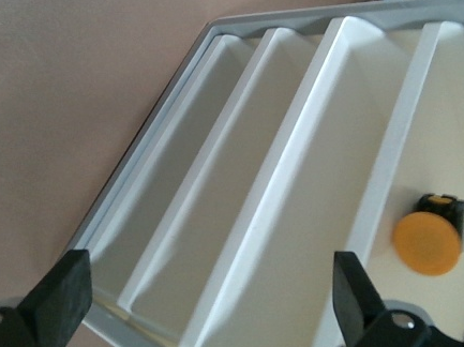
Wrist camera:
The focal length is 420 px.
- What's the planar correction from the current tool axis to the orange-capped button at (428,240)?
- 13.3cm to the right, then 2.6cm down.
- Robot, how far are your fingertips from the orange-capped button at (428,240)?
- 16.9cm.
